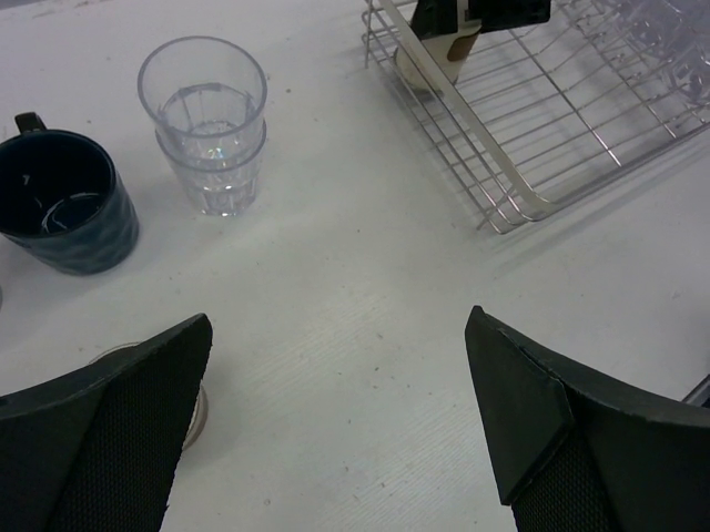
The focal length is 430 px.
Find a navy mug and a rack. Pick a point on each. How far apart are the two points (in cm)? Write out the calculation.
Navy mug: at (68, 211), depth ~ 36.3 cm
Rack: at (556, 108), depth ~ 53.7 cm
Gap in the image plane ~ 51.6 cm
Depth gap = 53.7 - 36.3 = 17.4 cm
Straight-line distance = sqrt(gap in the image plane**2 + depth gap**2) = sqrt(51.6**2 + 17.4**2) = 54.5 cm
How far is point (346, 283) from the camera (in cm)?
40.3
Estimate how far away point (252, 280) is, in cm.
38.6
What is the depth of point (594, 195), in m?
0.501
